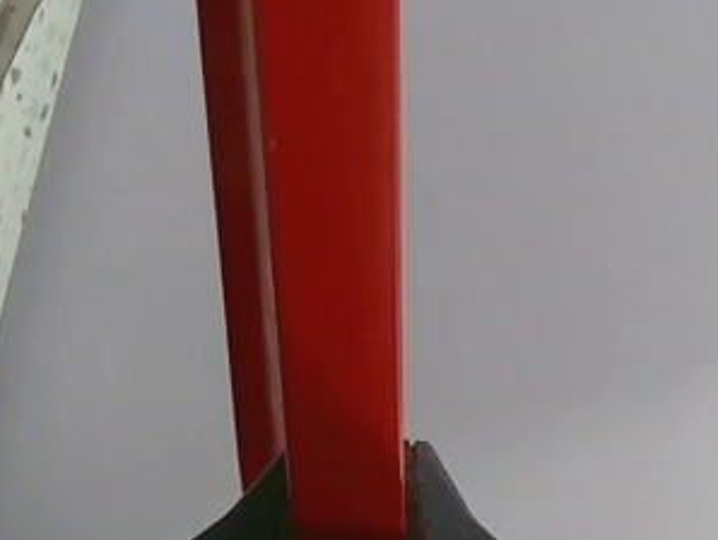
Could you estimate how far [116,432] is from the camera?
818mm

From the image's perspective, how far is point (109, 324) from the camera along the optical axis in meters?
0.809

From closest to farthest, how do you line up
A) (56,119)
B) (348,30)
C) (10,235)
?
(348,30) → (10,235) → (56,119)

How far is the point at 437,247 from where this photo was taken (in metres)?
0.803

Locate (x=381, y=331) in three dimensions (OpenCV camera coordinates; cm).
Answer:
(0.2, 0.6, 9.0)

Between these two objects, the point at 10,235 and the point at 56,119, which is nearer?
the point at 10,235

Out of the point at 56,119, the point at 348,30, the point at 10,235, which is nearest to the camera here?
the point at 348,30

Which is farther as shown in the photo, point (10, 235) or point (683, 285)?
point (683, 285)

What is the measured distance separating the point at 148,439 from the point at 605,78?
0.500 meters

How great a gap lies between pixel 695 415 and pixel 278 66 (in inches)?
31.09

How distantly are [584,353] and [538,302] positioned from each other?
0.194 ft

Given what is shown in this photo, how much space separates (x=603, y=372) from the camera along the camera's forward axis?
799 mm

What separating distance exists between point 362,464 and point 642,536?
2.563ft

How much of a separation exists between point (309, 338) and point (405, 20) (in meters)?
0.737

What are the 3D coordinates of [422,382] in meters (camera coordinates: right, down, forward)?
(0.056, 0.097, 0.808)

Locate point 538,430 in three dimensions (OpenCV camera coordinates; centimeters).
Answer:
(15.6, 13.9, 80.3)

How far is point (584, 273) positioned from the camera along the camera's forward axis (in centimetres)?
79.6

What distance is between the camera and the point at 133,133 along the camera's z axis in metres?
0.796

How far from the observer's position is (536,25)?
2.598 ft

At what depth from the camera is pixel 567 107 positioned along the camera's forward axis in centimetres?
79.3

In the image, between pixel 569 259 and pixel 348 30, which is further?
pixel 569 259

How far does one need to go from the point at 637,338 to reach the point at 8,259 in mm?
521

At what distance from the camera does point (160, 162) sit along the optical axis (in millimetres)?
799
